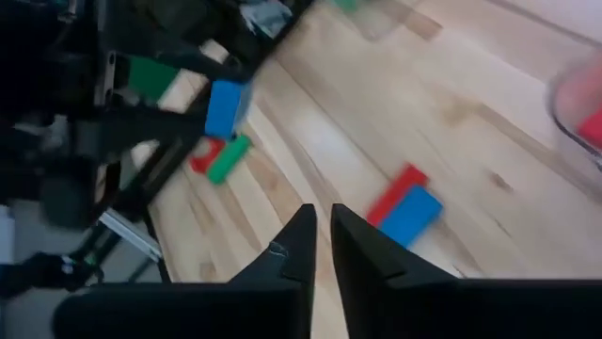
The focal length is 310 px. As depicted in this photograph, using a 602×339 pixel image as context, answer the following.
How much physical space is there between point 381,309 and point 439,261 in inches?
10.54

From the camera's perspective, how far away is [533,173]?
269mm

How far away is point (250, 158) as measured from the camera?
1.541 feet

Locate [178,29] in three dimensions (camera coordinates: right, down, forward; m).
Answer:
(-0.161, -0.182, 0.402)

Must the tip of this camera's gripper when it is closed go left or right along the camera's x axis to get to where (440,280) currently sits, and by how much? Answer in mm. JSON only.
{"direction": "right", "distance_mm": 17}

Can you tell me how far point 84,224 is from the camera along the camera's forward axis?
7.03 inches

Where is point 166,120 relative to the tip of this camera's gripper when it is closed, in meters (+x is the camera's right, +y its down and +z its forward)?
(-0.091, -0.047, 0.076)

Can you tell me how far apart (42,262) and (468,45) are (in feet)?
2.65

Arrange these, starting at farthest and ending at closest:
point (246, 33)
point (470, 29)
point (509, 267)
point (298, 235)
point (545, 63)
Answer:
point (246, 33), point (470, 29), point (545, 63), point (509, 267), point (298, 235)

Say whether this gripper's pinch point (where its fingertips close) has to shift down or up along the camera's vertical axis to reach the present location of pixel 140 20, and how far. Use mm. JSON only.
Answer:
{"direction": "up", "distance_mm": 94}

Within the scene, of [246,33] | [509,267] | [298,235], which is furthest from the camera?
[246,33]

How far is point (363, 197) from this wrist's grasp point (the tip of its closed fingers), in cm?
25.3

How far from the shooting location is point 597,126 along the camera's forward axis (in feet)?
0.78

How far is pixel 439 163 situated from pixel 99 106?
0.978 ft

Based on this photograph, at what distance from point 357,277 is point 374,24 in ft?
1.31

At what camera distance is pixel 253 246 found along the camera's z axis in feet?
1.40

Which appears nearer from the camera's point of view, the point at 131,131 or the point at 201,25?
the point at 131,131

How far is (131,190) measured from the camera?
580 millimetres

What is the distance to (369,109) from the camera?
37.7cm

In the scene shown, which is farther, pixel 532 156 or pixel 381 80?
pixel 381 80

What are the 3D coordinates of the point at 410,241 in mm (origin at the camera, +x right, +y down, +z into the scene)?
(105, 71, 290)

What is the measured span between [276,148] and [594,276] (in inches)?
13.97

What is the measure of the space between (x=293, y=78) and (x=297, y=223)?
402 mm

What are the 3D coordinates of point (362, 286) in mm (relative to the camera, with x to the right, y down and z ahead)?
(15, 29, 73)

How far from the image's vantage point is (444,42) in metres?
0.34

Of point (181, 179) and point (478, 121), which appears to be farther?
point (181, 179)

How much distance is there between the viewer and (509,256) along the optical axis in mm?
265
